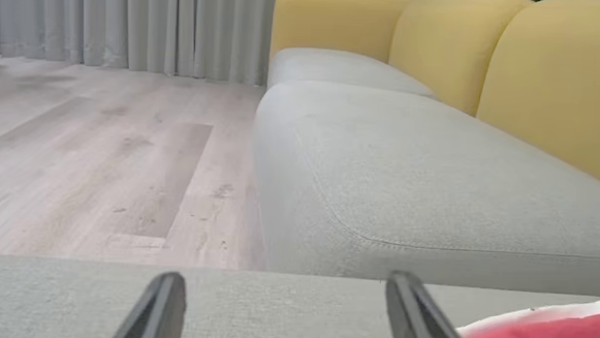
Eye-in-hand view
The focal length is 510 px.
(1) Under 1m from the camera, the spot at (379, 24)?
Solution: no
(2) Please report the distance between the lens and the spot at (434, 71). (in meters)
Solution: 2.00m
(3) Give me the range from the camera to the spot at (58, 94). (in meters)
Solution: 2.49m
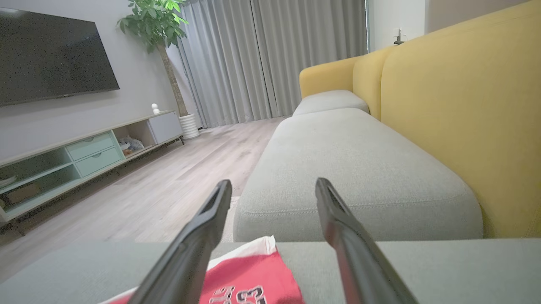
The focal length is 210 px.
(4) Under 3m from the camera, the TV console seen at (84, 152)?
Solution: yes
(5) Please report the distance between the lens and the garment seen at (249, 277). (in meters)
Solution: 0.27m
(6) Give me the range from the camera to the spot at (187, 129). (in meters)
Solution: 3.10m
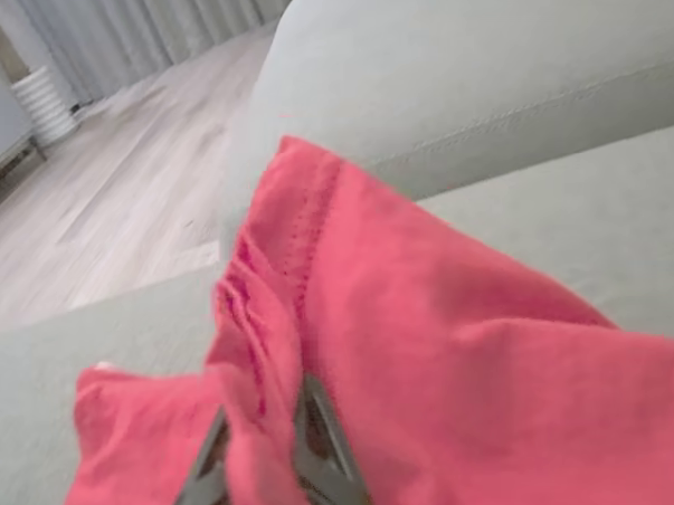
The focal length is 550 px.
(7) Under 1.7m from the camera, the spot at (2, 188)?
Solution: no
(8) Please report the distance between the lens and the spot at (48, 264). (in meters)
Solution: 1.59m
(9) Give me the range from the camera to the spot at (53, 41). (in meters)
Solution: 3.51m
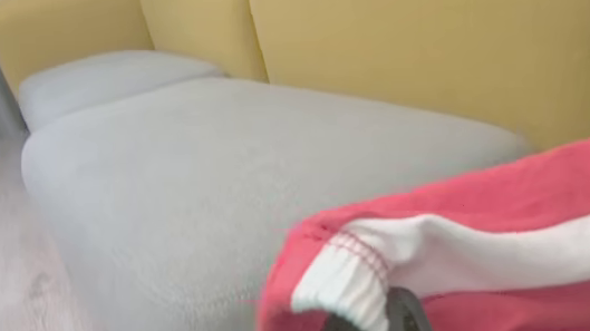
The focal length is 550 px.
(10) Under 0.6m from the camera, the spot at (109, 107)?
Solution: no
(11) Please report the distance between the lens and the spot at (336, 138). (in meters)
Solution: 0.80m
(12) Give me the range from the camera to the spot at (503, 71). (in meters)
Solution: 0.80m
